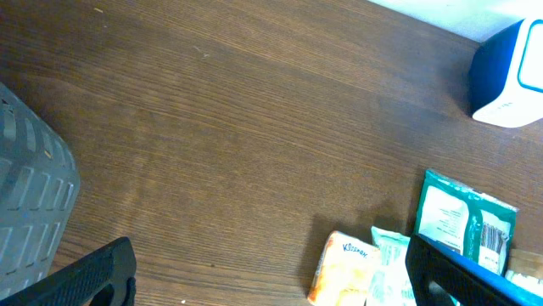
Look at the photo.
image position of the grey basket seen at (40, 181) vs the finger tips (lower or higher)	higher
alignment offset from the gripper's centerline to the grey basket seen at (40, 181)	left by 6.2 in, down by 1.0 in
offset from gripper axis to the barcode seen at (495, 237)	right by 11.0 in, down by 6.8 in
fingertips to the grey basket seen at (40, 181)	7.2 in
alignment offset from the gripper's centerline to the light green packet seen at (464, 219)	right by 9.5 in, down by 6.0 in
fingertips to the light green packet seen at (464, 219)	13.7 in
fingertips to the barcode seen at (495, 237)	15.0 in
